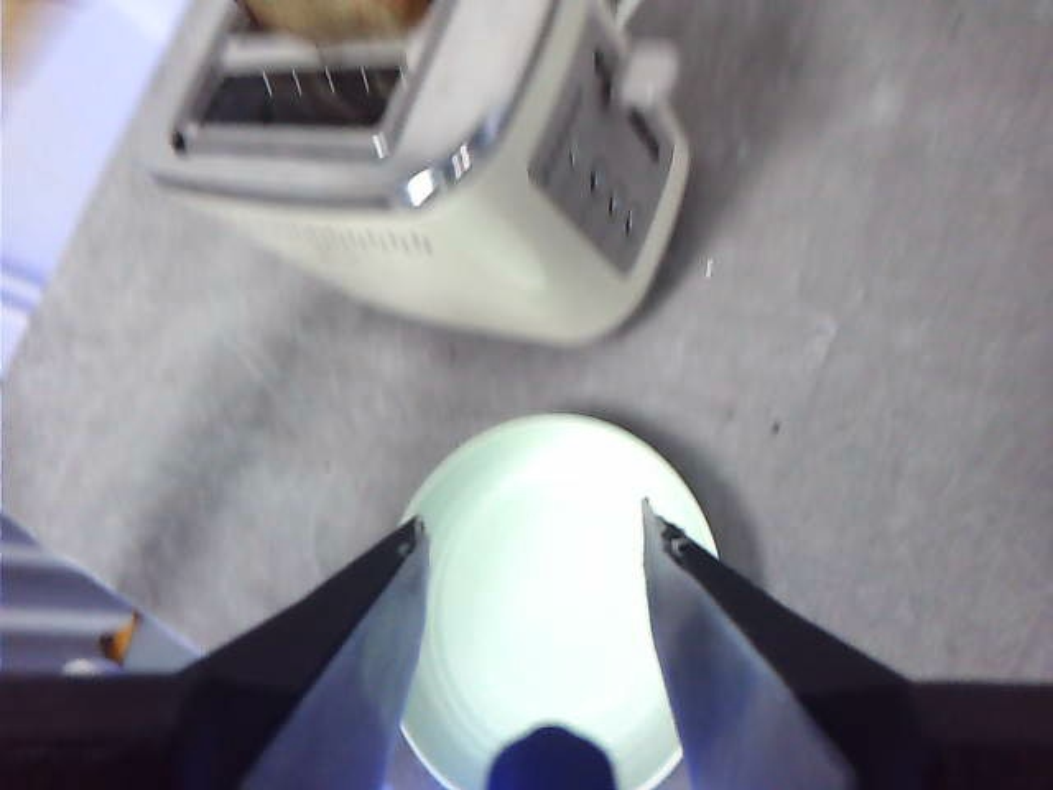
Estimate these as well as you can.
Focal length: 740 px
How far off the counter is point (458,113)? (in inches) 7.0 inches
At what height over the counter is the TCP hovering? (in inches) 10.0 inches
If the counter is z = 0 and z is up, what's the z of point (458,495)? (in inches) 0.8 inches
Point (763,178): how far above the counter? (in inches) 0.0 inches
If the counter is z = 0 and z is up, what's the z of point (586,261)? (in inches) 3.2 inches
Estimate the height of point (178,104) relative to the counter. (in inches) 7.0 inches
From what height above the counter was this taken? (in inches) 14.6 inches
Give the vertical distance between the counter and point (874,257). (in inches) 0.0 inches
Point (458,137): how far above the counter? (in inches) 7.0 inches
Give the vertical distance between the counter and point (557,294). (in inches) 3.0 inches
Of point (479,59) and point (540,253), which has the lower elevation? point (540,253)
